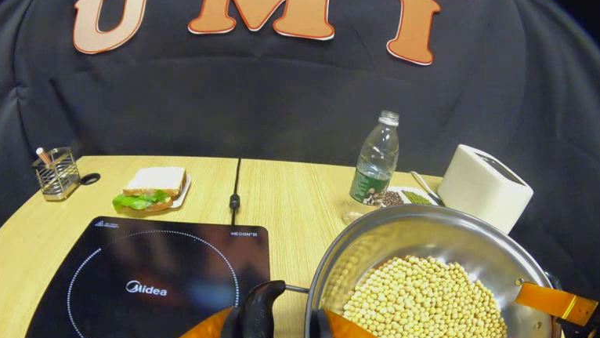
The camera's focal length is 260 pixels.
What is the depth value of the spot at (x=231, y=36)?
The camera is separated from the spot at (x=231, y=36) by 0.522 meters.

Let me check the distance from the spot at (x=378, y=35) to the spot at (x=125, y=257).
distance from the spot at (x=378, y=35) to the spot at (x=125, y=257) is roughly 0.691 meters

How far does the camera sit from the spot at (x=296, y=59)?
The spot at (x=296, y=59) has a depth from the camera of 0.570 meters.

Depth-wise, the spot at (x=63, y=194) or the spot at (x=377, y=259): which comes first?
Comparing how far the spot at (x=63, y=194) and the spot at (x=377, y=259) are from the camera, the nearer is the spot at (x=377, y=259).

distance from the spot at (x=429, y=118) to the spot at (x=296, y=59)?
The straight-line distance between the spot at (x=429, y=118) and the spot at (x=296, y=59) is 0.401 meters.

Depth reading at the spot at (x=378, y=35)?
Looking through the camera, the spot at (x=378, y=35) is about 0.508 meters away.

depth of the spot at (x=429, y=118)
From the lens, the spot at (x=429, y=118) is about 0.637 meters away.

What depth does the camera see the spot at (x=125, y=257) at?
Along the camera's viewing axis, the spot at (x=125, y=257) is 0.224 meters out.

